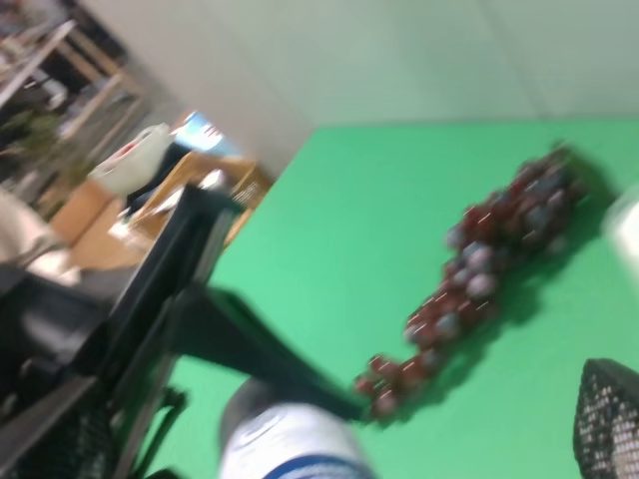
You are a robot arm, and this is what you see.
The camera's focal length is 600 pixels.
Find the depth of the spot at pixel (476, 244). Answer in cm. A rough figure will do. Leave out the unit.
46
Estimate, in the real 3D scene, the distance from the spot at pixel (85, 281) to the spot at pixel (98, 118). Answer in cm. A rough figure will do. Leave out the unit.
239
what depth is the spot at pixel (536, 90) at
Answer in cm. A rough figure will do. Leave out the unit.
56
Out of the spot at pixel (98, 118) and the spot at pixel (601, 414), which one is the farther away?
spot at pixel (98, 118)
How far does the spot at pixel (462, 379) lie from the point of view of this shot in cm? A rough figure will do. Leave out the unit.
46
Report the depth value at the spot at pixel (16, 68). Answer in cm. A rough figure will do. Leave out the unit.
327
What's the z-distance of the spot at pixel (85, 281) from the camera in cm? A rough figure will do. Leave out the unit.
127
